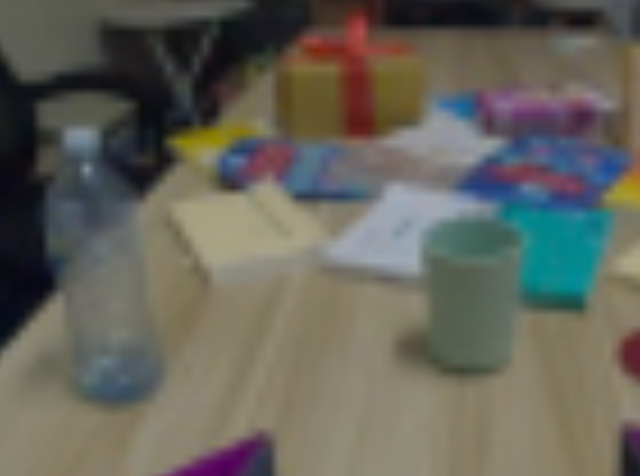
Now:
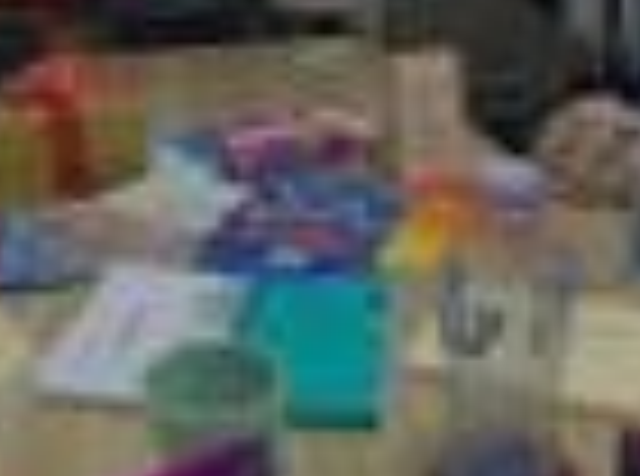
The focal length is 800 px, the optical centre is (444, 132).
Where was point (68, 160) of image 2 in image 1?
[357, 105]
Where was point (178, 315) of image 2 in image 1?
[442, 222]
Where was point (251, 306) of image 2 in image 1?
[500, 221]
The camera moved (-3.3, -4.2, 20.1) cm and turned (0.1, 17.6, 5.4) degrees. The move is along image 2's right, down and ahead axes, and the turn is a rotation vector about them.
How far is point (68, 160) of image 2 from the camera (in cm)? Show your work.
Same point in image 1: (357, 105)
Lens distortion: too large to triangulate
Depth ≈ 86.3 cm
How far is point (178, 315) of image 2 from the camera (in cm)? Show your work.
Same point in image 1: (442, 222)
Lens distortion: too large to triangulate
Depth ≈ 63.8 cm
